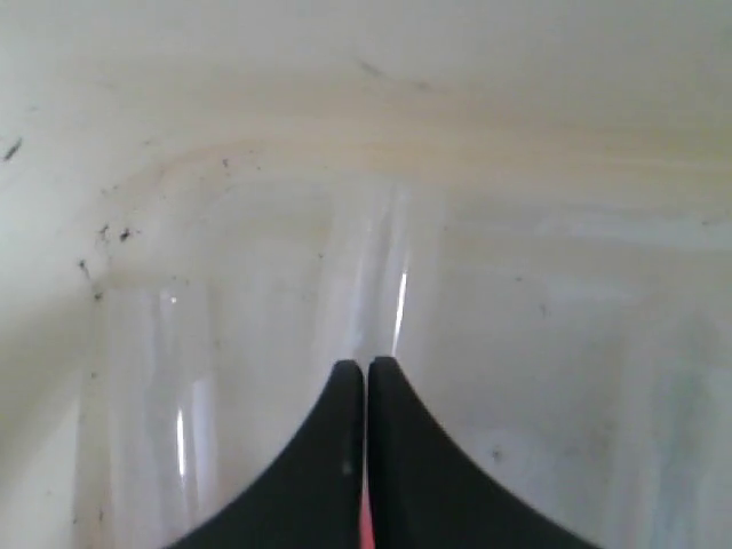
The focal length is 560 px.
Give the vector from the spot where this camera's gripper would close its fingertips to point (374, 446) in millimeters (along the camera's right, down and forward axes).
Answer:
(2, 3, -20)

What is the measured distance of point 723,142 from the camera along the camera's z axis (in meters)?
0.134

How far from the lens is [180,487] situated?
0.168 metres

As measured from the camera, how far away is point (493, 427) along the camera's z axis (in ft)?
0.490

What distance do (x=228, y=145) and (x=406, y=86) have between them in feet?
0.172

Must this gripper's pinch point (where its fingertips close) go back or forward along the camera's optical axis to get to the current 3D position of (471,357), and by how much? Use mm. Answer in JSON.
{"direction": "forward", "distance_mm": 30}

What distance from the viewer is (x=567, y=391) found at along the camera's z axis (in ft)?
0.475

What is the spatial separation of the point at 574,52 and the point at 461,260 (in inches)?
2.35

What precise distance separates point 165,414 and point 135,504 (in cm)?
2.8

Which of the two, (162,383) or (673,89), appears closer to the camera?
(673,89)

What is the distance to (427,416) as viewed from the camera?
92mm

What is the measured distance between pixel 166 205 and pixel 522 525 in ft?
0.442

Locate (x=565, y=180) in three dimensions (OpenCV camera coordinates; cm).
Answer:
(5.1, -1.8, 14.3)

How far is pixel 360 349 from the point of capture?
0.158 m

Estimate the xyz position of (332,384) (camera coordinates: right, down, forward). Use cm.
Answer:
(-0.6, 2.5, 10.4)

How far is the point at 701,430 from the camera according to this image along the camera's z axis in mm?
138

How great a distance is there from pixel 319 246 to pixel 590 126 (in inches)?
3.05

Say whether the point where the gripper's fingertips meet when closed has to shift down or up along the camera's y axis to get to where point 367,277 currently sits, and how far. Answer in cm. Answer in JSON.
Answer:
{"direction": "up", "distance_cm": 2.4}

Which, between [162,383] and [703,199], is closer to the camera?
[703,199]

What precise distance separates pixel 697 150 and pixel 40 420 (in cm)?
18.5

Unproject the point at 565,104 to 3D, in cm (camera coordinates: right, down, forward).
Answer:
(5.1, -3.7, 14.3)

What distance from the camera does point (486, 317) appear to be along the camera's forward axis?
0.149 m

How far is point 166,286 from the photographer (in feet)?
0.549

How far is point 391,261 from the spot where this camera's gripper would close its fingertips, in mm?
46

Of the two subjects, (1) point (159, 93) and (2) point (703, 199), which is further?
(1) point (159, 93)
